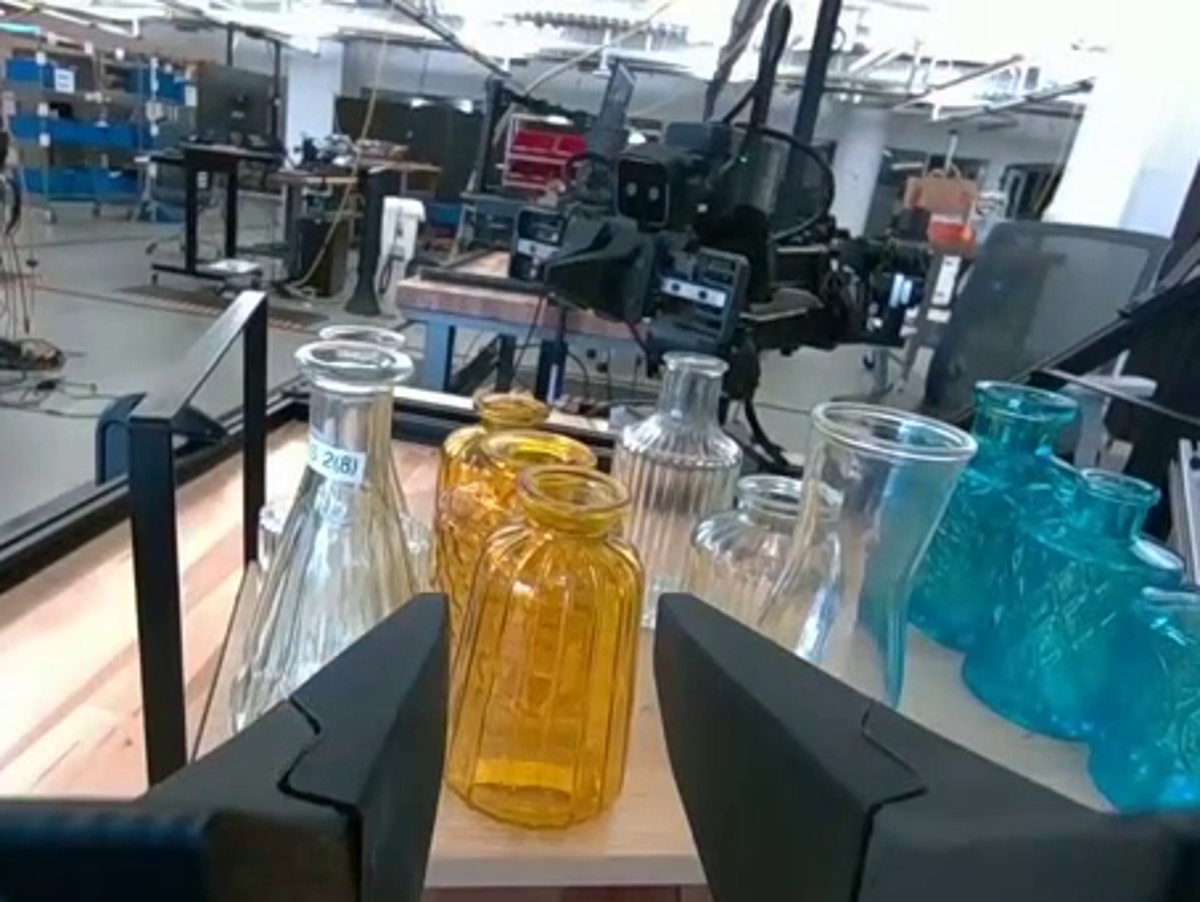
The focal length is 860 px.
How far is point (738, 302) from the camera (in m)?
0.54
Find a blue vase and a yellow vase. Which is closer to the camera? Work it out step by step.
Blue vase: at (1013, 480), depth ≈ 40.0 cm
Yellow vase: at (543, 675), depth ≈ 27.1 cm
Depths: 27.1 < 40.0
Closer to the camera: yellow vase
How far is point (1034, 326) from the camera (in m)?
2.51
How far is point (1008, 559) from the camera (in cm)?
38.6
